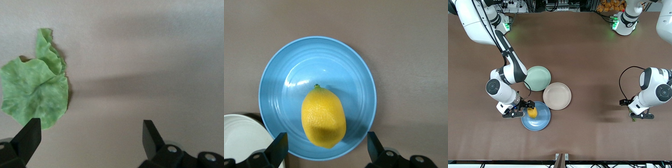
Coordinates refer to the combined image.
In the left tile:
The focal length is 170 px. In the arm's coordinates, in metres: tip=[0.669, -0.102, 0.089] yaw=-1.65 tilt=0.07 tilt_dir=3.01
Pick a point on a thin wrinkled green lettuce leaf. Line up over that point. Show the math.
Thin wrinkled green lettuce leaf: at (35, 86)
Where the gripper would land: (96, 94)
Error right in the image ≈ -0.084 m
Error up in the image ≈ 0.017 m
Image right, in the arm's axes = (cos(yaw), sin(yaw)) = (cos(-1.65), sin(-1.65)) = (-0.079, -0.997)
Image up, in the arm's axes = (-sin(yaw), cos(yaw)) = (0.997, -0.079)
Move = error right * image right + error up * image up = -0.084 * (-0.079, -0.997) + 0.017 * (0.997, -0.079) = (0.024, 0.082) m
Goal = tip + move = (0.669, -0.102) + (0.024, 0.082) = (0.693, -0.020) m
Length of the move = sqrt(0.024^2 + 0.082^2) = 0.085 m
Lined up before moving (within 0.02 m)? 0.085 >= 0.02, so no
